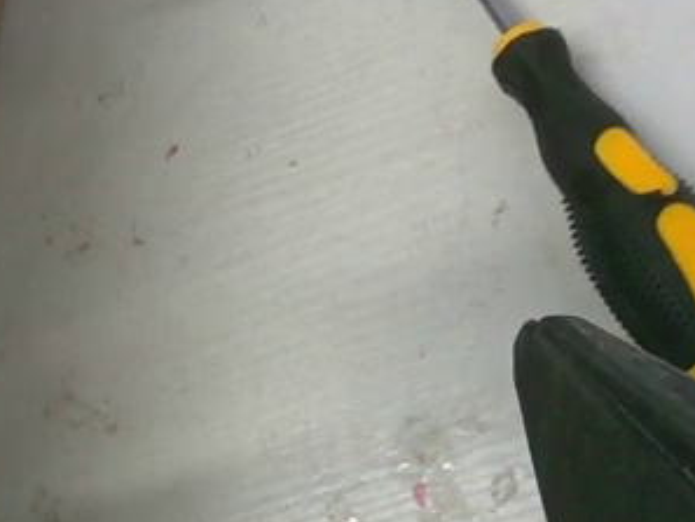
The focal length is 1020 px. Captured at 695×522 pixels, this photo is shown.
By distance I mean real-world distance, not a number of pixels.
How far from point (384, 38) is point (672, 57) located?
0.08 m

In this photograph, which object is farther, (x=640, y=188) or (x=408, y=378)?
(x=408, y=378)

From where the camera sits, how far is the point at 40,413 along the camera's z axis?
29.6cm

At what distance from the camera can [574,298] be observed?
25.4cm

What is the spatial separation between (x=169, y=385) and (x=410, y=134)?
9.7 centimetres

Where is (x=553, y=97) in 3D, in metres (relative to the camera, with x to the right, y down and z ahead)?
(0.050, -0.040, 0.253)

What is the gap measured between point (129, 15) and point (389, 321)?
14.5 cm

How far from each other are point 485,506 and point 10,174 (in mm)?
188

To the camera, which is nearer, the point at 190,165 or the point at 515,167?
the point at 515,167

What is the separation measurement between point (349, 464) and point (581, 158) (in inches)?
3.71

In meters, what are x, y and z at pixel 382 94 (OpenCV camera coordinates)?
(0.009, -0.048, 0.291)

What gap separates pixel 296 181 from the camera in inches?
11.47

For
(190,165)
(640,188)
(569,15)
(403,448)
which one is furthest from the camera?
(190,165)

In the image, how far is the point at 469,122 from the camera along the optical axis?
0.28 m

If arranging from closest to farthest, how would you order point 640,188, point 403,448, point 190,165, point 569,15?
point 640,188 < point 403,448 < point 569,15 < point 190,165

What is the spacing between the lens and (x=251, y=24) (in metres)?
0.32

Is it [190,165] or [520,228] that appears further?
[190,165]

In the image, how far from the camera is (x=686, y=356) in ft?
0.72

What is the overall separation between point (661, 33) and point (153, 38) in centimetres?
15.6

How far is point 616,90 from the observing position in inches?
10.54

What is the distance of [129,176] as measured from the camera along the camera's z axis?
1.024 ft

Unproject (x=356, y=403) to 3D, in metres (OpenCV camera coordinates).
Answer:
(0.002, 0.036, 0.264)

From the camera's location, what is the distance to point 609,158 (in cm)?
23.7
